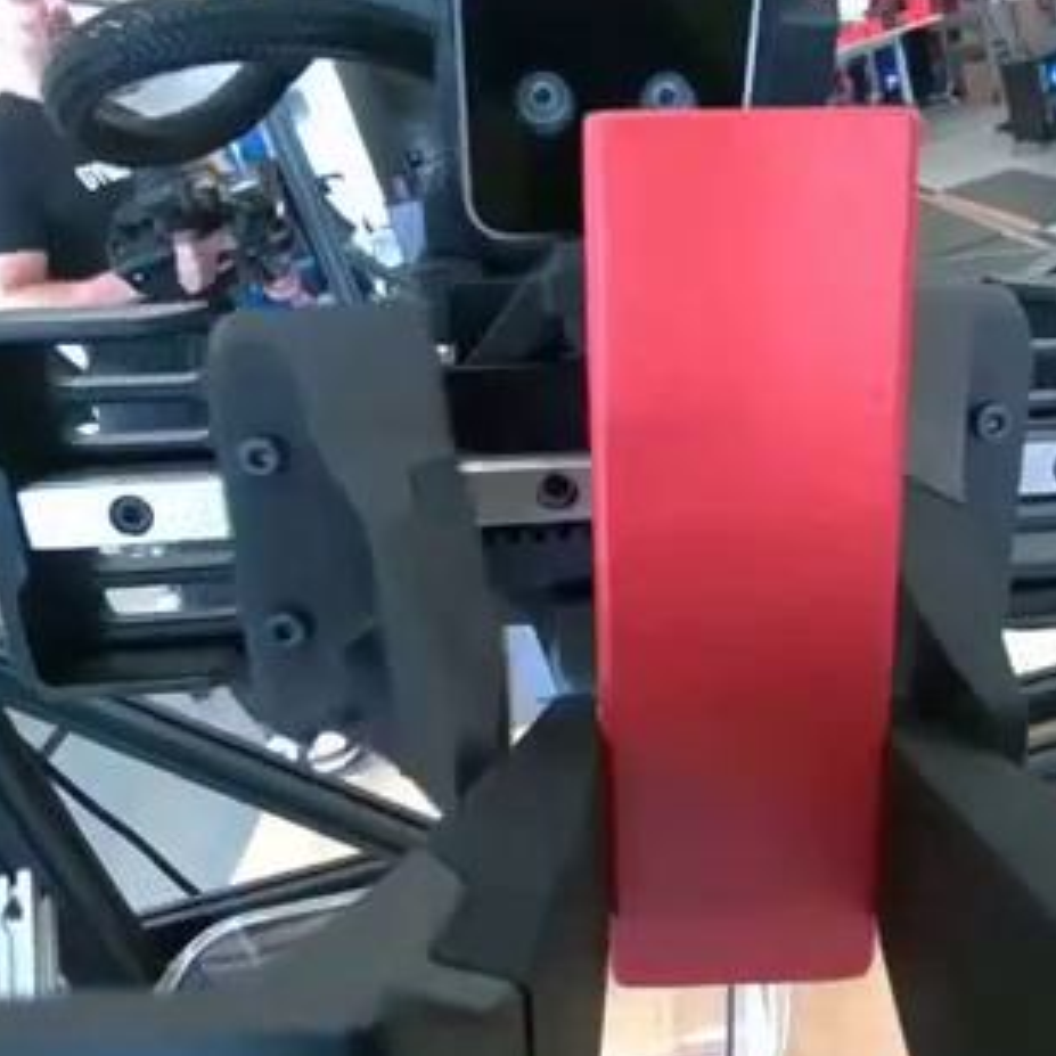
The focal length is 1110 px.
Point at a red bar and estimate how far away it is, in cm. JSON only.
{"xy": [750, 206], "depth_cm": 8.4}
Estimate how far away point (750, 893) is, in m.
0.100
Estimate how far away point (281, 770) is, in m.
0.521
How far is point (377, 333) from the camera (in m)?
0.138
